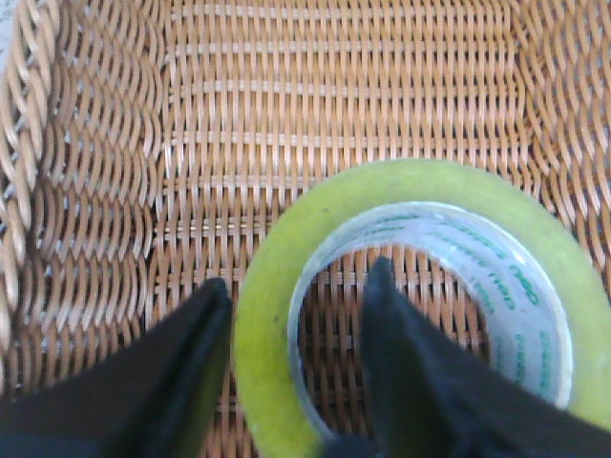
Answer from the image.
I wonder if the surface at 558,124 is further away from the camera than the surface at 6,412. True or false? Answer: true
I wonder if the surface at 133,354 is further away from the camera than the surface at 261,220. True or false? Answer: false
I wonder if the surface at 203,79 is further away from the camera than the surface at 126,275. True or false? Answer: true
Tell me how far it is between the surface at 203,79 and the surface at 133,354. Give it in centimeters. Answer in a sentence. Answer: Measured in 3D, the distance from the surface at 203,79 to the surface at 133,354 is 16.2cm.
Camera distance of the surface at 271,262? Give it in centimeters. Answer in a sentence. Answer: As far as I can tell, the surface at 271,262 is 14.0cm from the camera.
what is distance between the surface at 261,220 and the surface at 126,275
Give it in centimeters. Answer in a sentence. Answer: Taking depth into account, the surface at 261,220 and the surface at 126,275 are 5.6cm apart.
